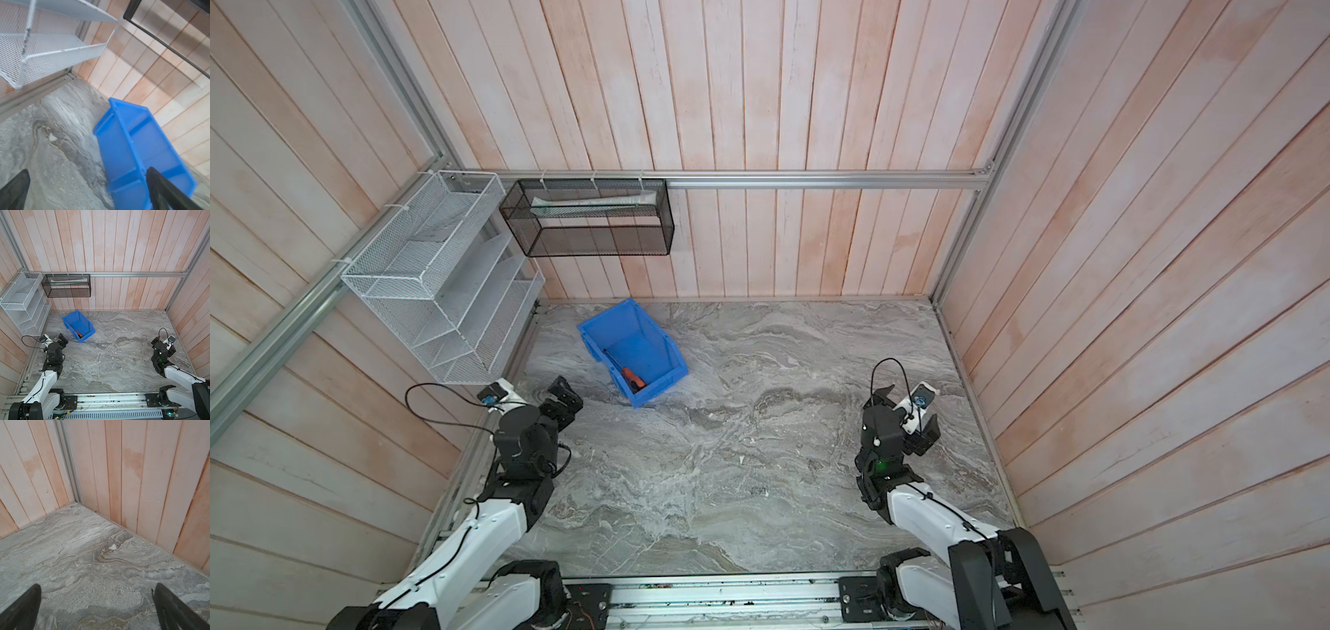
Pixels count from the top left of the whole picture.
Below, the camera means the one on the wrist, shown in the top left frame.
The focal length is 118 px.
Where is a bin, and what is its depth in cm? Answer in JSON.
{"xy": [141, 145], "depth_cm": 36.1}
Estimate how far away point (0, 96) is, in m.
0.339
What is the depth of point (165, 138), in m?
0.307
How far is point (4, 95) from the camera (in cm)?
34.7
